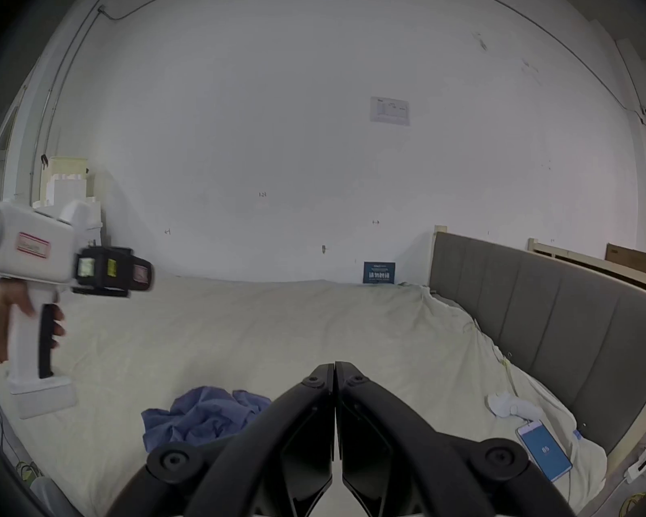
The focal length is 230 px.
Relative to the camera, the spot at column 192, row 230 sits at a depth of 122 cm.
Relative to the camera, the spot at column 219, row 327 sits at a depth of 67 cm.
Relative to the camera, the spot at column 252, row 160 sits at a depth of 114 cm.
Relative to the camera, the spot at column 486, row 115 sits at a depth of 102 cm.
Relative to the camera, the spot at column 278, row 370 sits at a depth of 50 cm.
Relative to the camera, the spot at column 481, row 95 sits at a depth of 99 cm.
